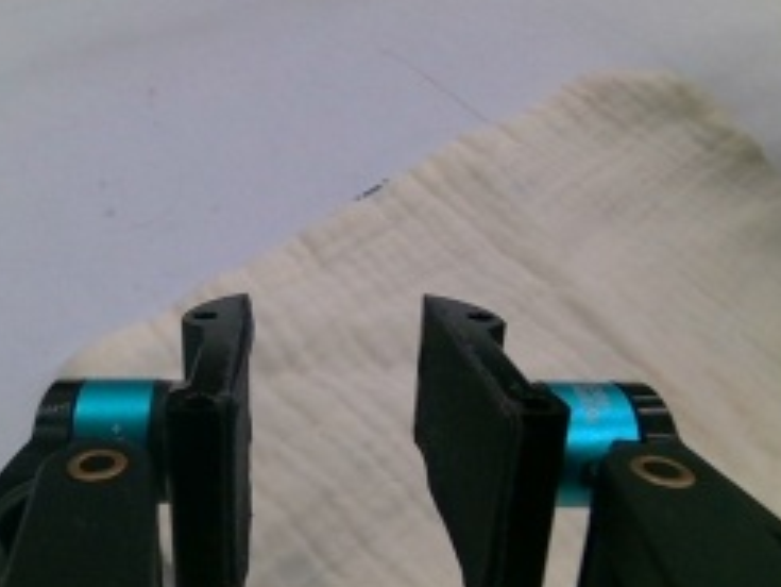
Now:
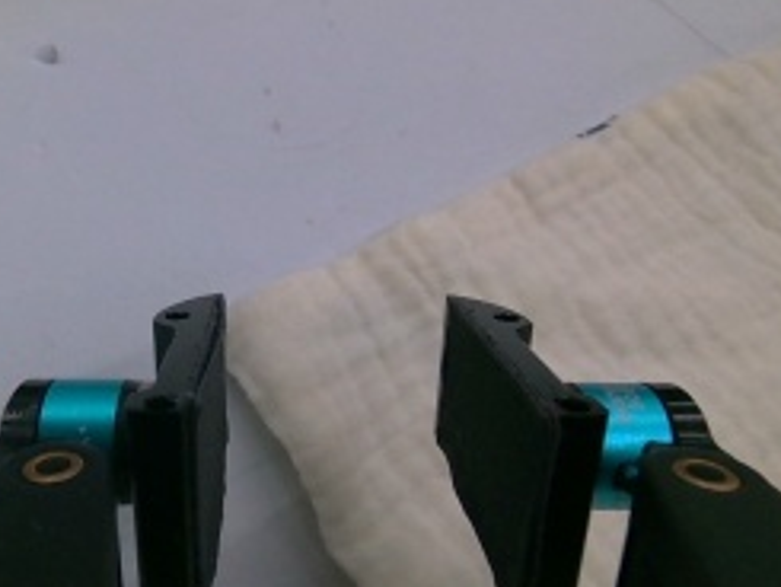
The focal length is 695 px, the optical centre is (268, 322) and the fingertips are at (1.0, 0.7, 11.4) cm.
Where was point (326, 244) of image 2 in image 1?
[151, 303]
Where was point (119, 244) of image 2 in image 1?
out of view
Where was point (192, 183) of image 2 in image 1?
[41, 265]
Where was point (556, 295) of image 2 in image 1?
[332, 325]
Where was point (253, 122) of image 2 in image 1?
[92, 210]
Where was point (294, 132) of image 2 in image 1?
[126, 216]
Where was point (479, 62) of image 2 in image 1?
[278, 144]
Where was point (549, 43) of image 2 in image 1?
[336, 124]
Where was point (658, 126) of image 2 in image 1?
[421, 184]
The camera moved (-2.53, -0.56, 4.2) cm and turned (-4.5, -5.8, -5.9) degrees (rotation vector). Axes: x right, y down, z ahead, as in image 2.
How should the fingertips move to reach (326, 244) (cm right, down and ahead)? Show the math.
In image 1: (151, 303)
Lens distortion: small
Corrected for the turn = (151, 303) rotated by (4.5, 5.8, 5.9) degrees = (227, 240)
Parallax in x = 227 − 326 = -99 px
Pixels from centre = 227 − 268 = -41 px
Depth = (focal length × move right − pixels from centre × move ahead) ÷ parallax = (695 × (-2.53) − (-41) × 4.2) ÷ (-99) = (-1758.35 − (-172.2)) ÷ (-99) = -1586.15 ÷ (-99) = 16.0 cm
Right of the camera = (x − centre x) × depth ÷ focal length = (326 − 268) × 16.0 ÷ 695 = 1.3 cm
Down from the camera = (y − centre y) × depth ÷ focal length = (244 − 322) × 16.0 ÷ 695 = -1.8 cm
From the fingertips = (right, down, depth) − fingertips = (1.3, -1.8, 16.0) − (1.0, 0.7, 11.4) = (0.3, -2.5, 4.6) cm
Between the fingers? no
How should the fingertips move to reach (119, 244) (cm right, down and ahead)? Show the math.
In image 1: out of view, so can't triangulate
Depth ≈ 14.7 cm
Right of the camera = (x − centre x) × depth ÷ focal length = (119 − 268) × 14.7 ÷ 695 = -3.2 cm
Down from the camera = (y − centre y) × depth ÷ focal length = (244 − 322) × 14.7 ÷ 695 = -1.6 cm
From the fingertips = (right, down, depth) − fingertips = (-3.2, -1.6, 14.7) − (1.0, 0.7, 11.4) = (-4.2, -2.3, 3.3) cm
Between the fingers? no
